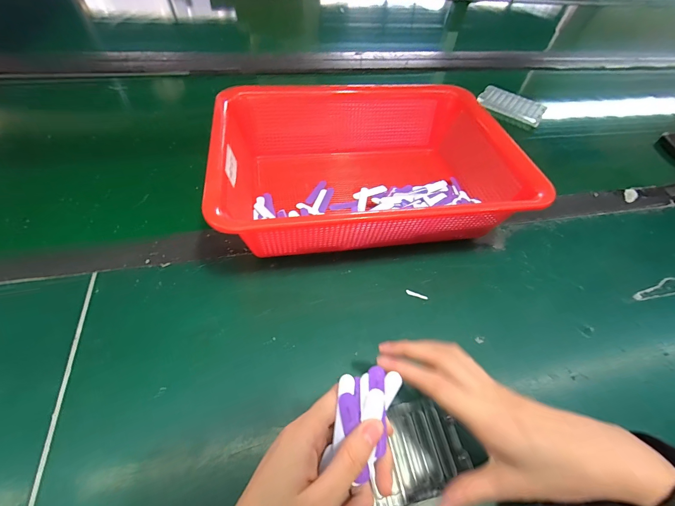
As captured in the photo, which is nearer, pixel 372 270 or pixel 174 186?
pixel 372 270

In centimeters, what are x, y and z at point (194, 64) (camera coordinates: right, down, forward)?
(-30.3, -40.0, 65.5)

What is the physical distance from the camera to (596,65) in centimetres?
81.7

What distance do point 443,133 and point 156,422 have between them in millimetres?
521

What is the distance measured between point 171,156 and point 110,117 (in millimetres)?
171

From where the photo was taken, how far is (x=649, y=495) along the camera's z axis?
175 mm

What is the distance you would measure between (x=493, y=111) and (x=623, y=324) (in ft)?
1.596

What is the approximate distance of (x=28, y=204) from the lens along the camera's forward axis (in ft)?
1.333

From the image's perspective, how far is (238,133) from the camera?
42.5 centimetres

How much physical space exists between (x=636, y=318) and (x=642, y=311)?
17 millimetres

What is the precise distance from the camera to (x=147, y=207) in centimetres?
40.9

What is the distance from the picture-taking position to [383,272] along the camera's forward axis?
1.211ft

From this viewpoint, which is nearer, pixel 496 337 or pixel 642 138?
pixel 496 337

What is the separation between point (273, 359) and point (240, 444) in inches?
2.88

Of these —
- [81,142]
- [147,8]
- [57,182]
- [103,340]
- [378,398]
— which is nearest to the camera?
[378,398]

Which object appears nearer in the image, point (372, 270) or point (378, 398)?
point (378, 398)

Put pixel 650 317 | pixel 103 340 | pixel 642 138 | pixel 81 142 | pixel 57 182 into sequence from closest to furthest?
pixel 103 340 < pixel 650 317 < pixel 57 182 < pixel 81 142 < pixel 642 138

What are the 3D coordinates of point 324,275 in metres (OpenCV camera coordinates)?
(-0.015, 0.026, 0.354)

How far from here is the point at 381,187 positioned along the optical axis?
446mm

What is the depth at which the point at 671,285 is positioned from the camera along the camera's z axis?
397 mm

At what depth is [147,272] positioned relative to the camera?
0.343 metres

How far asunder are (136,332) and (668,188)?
0.807 metres

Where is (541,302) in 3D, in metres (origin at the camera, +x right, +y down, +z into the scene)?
(0.241, 0.059, 0.367)
